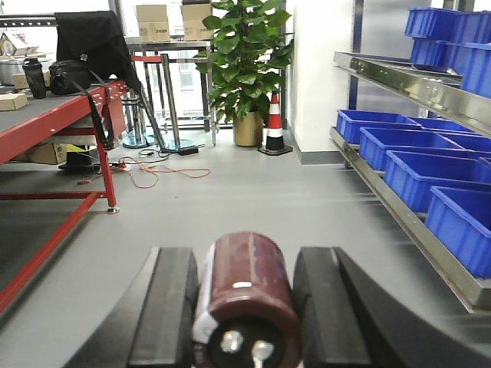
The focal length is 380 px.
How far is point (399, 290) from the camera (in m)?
1.63
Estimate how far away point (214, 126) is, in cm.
343.0
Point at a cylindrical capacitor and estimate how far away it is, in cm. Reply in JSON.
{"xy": [249, 299], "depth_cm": 8.9}
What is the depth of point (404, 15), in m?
2.50
